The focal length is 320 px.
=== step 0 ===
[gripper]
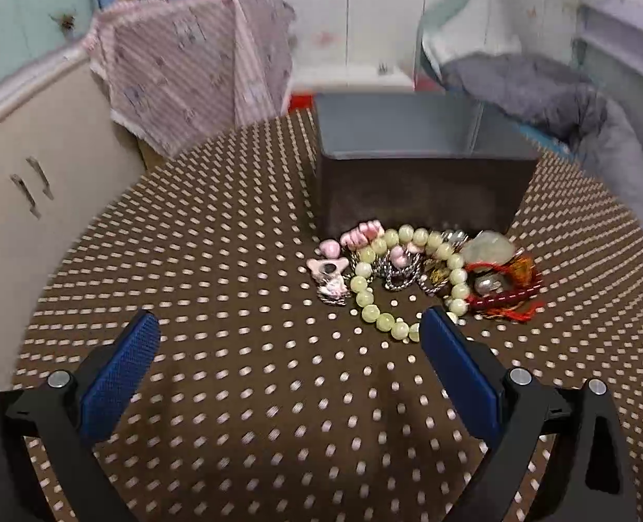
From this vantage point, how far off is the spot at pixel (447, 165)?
about 16.8 centimetres

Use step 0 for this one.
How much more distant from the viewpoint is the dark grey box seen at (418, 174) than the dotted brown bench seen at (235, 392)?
about 3.0 centimetres

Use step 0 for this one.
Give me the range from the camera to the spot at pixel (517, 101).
about 92.2 centimetres

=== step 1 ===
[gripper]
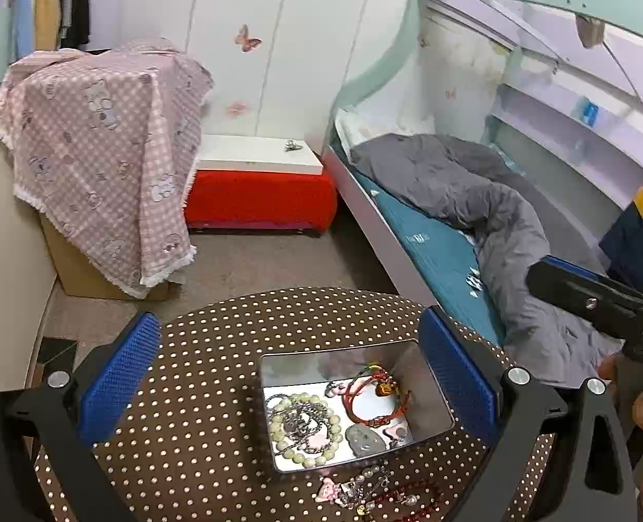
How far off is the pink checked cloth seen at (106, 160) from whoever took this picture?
about 67.1 centimetres

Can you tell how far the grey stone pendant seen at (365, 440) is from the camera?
about 25.6 centimetres

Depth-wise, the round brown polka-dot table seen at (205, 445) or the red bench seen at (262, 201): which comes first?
the round brown polka-dot table

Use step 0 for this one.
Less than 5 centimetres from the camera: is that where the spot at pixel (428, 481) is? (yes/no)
no

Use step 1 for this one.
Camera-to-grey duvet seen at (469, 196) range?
about 110.4 centimetres

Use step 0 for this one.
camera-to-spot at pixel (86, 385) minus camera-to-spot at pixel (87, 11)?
about -51.7 centimetres

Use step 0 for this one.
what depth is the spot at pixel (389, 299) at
about 18.1 centimetres

